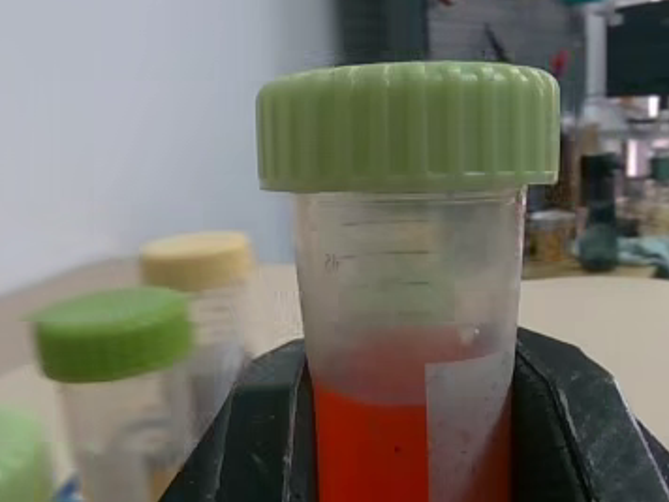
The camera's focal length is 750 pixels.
Q1. Next, the distance between the red tube near column 410, row 463 and the surface at column 363, row 168. Answer in a sentence.
A1. I'd say 31 mm.

Q2. Report the depth value at the red tube near column 410, row 463. Answer in a sentence.
A2. It's roughly 76 mm from the lens.

Q3. Out of the surface at column 570, row 439 and the surface at column 100, row 459, which one is the farther away? Answer in a sentence.
A3. The surface at column 100, row 459 is the farther one.

